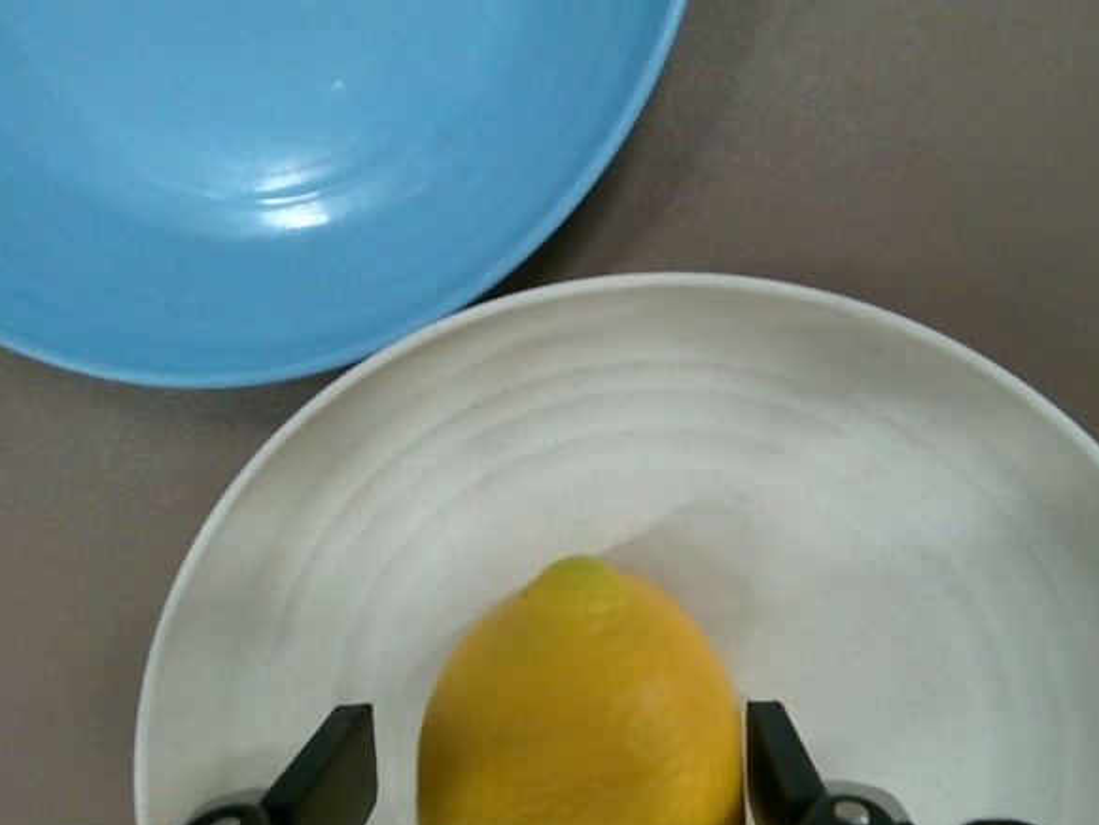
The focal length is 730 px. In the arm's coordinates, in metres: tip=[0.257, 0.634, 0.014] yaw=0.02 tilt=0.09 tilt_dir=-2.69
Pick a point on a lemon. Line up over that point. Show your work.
Lemon: at (579, 748)
Going straight down, the gripper lands at: (560, 723)
Error right in the picture ≈ 0.009 m
Error up in the picture ≈ 0.018 m (as if seen from straight overhead; perspective puts the point's pixel below the landing spot)
Picture right, in the arm's axes = (cos(yaw), sin(yaw)) = (cos(0.02), sin(0.02)) = (1.000, 0.020)
Picture up, in the arm's axes = (-sin(yaw), cos(yaw)) = (-0.020, 1.000)
Move = error right × picture right + error up × picture up = 0.009 × (1.000, 0.020) + 0.018 × (-0.020, 1.000) = (0.009, 0.018) m
New position = tip + move = (0.257, 0.634) + (0.009, 0.018) = (0.266, 0.652) m
Length of the move = √(0.009² + 0.018²) = 0.02012 m
Lined up before moving (within 0.02 m)? 0.02012 ≥ 0.02, so no
